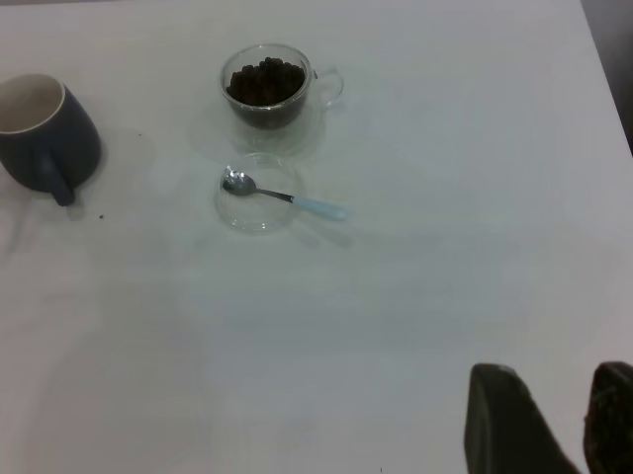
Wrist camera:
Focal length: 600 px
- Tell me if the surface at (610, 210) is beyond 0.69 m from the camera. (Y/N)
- N
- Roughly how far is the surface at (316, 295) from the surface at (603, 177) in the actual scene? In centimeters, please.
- 29.3 cm
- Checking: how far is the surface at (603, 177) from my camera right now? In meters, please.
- Somewhere near 0.567 m.
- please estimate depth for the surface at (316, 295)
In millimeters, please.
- Approximately 520 mm.
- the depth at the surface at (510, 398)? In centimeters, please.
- The surface at (510, 398) sits about 10.6 cm away.
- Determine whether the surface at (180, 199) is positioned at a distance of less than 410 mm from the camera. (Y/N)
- N
